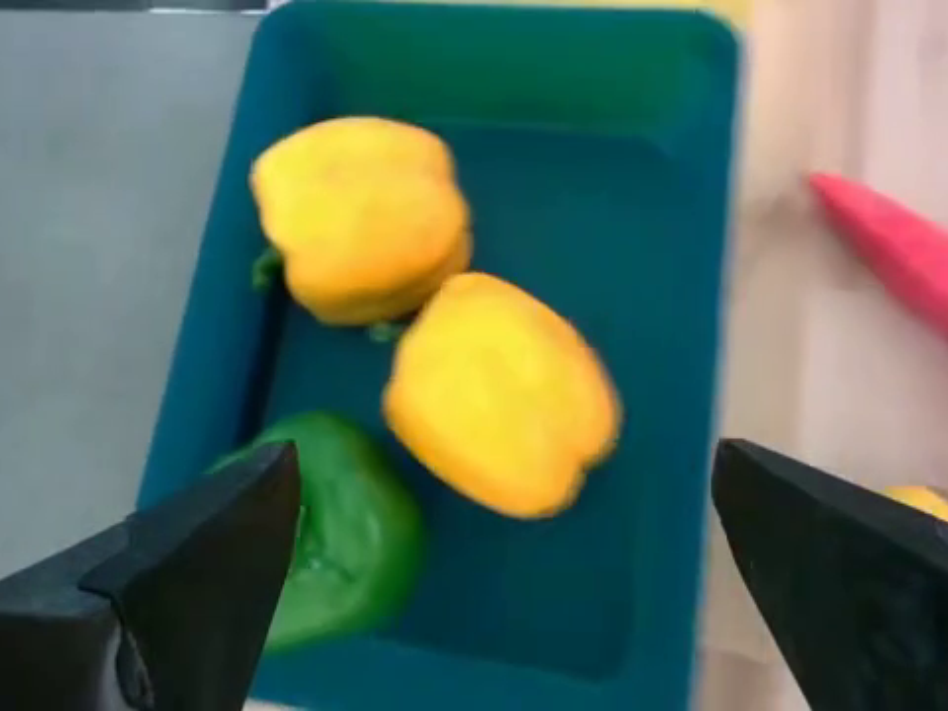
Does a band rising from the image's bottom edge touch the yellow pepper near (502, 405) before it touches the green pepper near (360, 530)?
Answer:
No
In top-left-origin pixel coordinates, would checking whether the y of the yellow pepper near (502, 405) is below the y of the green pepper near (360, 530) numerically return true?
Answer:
Yes
